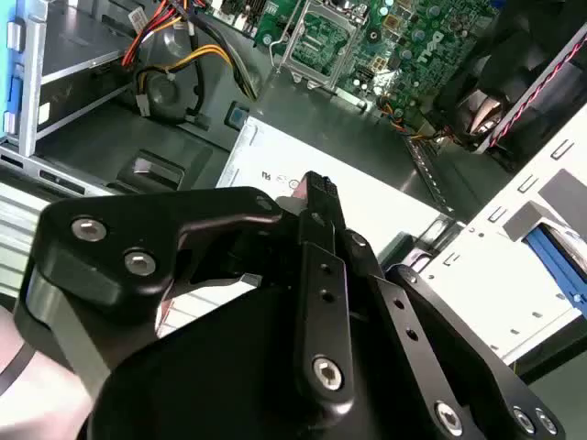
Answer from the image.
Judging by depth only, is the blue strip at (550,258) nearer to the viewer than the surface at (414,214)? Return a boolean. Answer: False
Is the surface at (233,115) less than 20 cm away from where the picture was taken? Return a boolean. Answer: False
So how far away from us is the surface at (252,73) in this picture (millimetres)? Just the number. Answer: 326
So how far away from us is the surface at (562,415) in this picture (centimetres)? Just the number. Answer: 165.8
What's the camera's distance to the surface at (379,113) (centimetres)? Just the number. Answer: 32.7
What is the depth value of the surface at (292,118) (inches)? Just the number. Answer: 8.8
